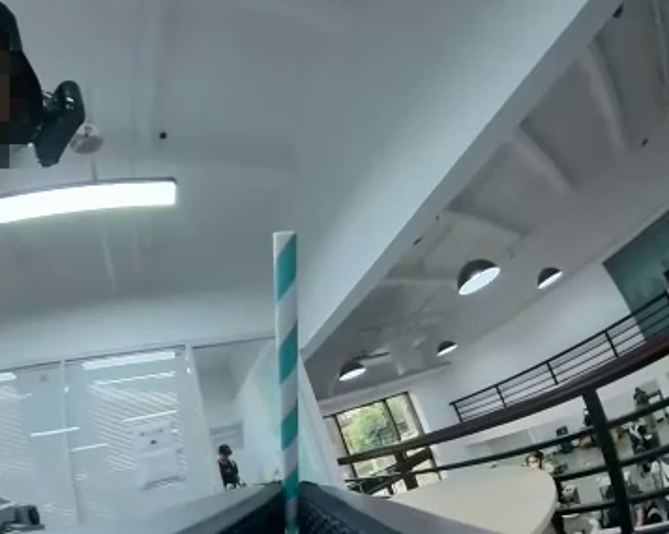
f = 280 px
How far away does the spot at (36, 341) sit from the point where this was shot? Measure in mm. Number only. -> 1487
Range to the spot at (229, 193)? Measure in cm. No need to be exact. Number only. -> 249
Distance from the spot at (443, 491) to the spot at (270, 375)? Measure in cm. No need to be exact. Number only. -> 188
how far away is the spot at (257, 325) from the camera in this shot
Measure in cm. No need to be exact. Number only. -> 250
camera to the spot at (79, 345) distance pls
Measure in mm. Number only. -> 1652
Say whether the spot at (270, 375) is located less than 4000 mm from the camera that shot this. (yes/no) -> Yes.
